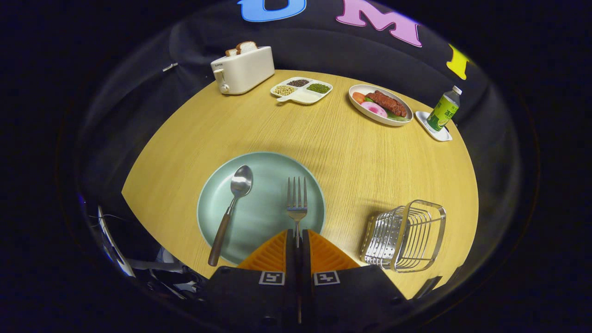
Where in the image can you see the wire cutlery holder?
(407, 236)

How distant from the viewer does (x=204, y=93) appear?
1.509ft

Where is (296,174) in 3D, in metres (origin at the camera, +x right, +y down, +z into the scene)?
(-0.006, 0.004, 0.239)

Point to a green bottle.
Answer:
[443, 110]

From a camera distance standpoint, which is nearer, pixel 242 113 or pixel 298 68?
pixel 242 113

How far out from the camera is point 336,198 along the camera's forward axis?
0.232 metres

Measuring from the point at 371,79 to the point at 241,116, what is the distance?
1.788 ft

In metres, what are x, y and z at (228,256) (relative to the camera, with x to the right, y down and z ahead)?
(-0.102, 0.137, 0.165)

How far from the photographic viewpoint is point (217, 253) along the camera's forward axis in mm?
152

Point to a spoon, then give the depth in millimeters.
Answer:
(231, 208), 214 millimeters

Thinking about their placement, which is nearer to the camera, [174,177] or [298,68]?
[174,177]

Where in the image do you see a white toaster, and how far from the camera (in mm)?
(243, 69), 328 mm

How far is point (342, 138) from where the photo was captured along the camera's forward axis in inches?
11.61

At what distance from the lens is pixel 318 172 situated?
256 mm

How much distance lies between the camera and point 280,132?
1.006 feet

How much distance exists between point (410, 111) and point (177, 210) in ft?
2.120

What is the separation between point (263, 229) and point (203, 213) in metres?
0.100

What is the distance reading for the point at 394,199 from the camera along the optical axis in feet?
0.739

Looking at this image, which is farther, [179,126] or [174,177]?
[179,126]

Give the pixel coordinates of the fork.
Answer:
(297, 200)

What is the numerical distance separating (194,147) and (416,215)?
0.496 m

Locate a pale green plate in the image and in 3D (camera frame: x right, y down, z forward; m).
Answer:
(268, 215), at (-0.047, 0.073, 0.216)

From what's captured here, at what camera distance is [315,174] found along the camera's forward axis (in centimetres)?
25.3
